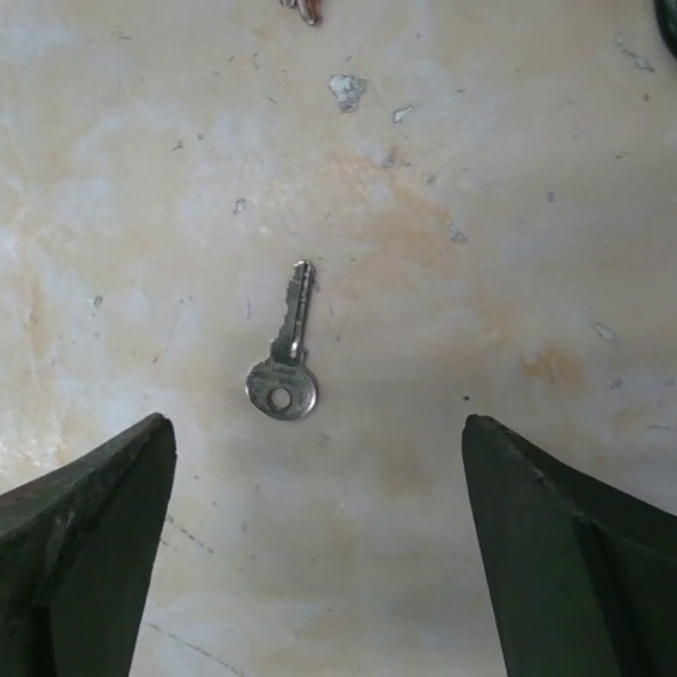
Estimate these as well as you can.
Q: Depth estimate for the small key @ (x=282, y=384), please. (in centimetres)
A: 16.6 centimetres.
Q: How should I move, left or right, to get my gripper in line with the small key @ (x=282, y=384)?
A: Left.
